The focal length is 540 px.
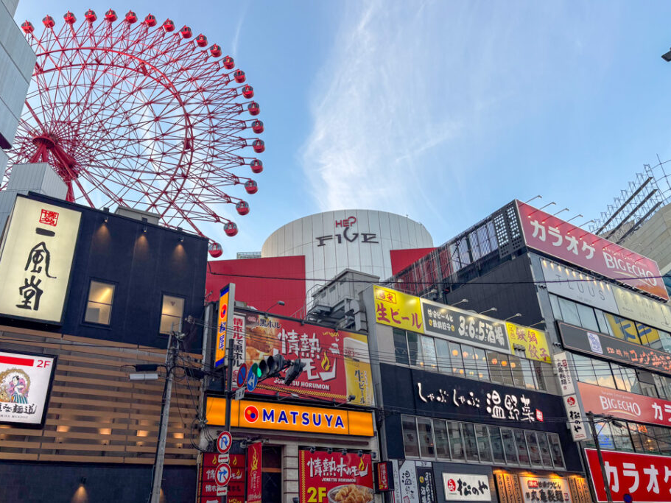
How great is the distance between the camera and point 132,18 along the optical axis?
35.6 m

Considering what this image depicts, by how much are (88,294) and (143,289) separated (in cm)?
221

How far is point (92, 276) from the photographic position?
70.0 feet

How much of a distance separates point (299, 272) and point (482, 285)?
768 inches

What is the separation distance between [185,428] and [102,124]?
22.8 metres

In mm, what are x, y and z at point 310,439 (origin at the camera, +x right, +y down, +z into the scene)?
(-1065, 7962, 22748)

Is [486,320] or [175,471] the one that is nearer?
[175,471]

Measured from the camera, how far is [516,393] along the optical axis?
3038 centimetres

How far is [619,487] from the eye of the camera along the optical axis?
3026cm

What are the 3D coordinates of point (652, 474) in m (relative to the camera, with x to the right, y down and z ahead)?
(18.95, 13.36, 32.54)

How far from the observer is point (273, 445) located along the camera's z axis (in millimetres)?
21921

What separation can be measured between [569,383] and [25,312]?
28529 millimetres

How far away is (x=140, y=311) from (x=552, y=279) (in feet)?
85.5

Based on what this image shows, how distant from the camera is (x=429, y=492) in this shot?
23.8 m

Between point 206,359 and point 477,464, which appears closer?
point 206,359

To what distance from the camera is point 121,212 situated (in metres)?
24.5

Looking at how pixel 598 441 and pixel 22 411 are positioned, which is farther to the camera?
pixel 598 441

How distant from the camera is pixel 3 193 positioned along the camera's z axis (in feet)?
159

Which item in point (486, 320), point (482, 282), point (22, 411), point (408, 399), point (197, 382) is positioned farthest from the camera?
point (482, 282)

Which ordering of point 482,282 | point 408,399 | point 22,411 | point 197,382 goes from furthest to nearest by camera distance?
point 482,282 → point 408,399 → point 197,382 → point 22,411

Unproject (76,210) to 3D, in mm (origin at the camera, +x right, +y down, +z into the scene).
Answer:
(-10770, -1679, 22101)

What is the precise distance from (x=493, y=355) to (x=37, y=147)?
31.6 meters

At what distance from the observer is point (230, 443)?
15862 millimetres
